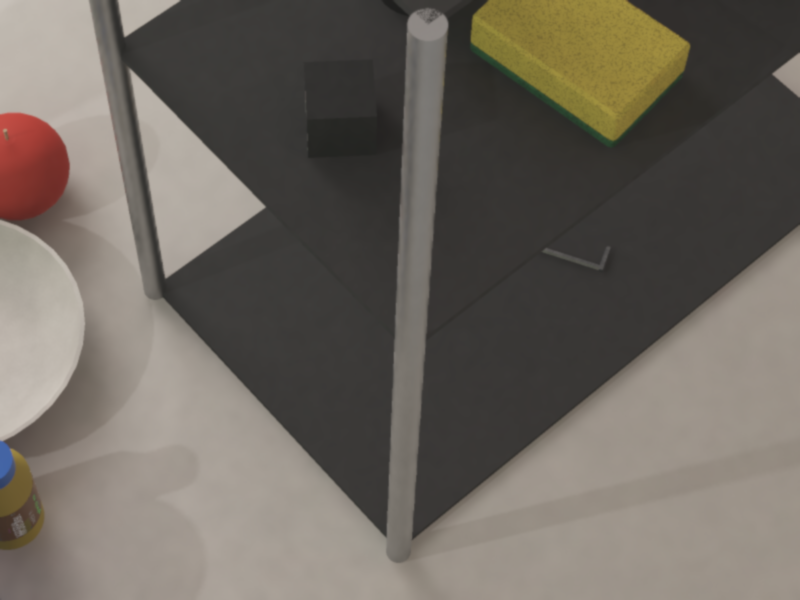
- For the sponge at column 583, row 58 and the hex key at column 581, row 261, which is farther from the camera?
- The hex key
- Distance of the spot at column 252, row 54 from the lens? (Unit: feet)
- 3.6ft
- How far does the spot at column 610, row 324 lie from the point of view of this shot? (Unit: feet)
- 4.4ft
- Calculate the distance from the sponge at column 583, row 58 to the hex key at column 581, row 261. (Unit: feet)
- 1.0ft
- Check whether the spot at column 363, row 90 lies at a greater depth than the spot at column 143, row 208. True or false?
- False
